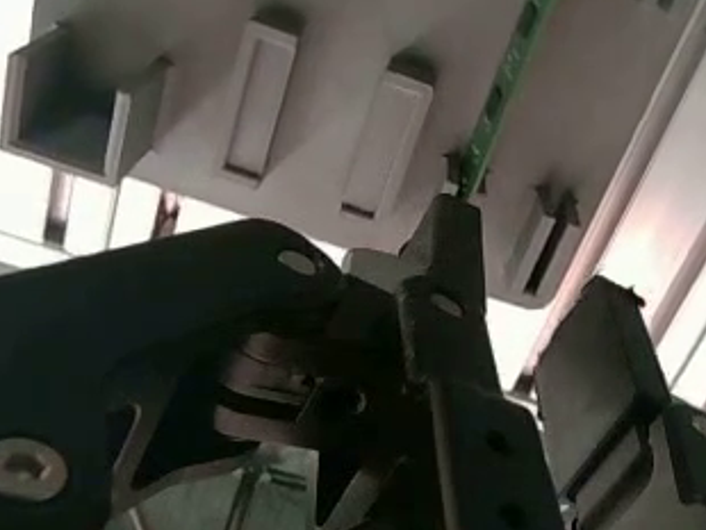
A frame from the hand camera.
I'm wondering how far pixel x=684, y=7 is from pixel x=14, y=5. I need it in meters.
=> 0.224 m
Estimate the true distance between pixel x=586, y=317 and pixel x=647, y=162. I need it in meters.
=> 0.197 m
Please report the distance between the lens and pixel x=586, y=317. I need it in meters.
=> 0.148 m
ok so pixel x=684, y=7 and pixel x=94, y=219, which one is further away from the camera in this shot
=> pixel x=94, y=219
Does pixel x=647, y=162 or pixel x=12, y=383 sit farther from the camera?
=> pixel x=647, y=162
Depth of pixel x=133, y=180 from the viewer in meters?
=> 0.355 m
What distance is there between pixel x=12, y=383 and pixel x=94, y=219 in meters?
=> 0.293 m
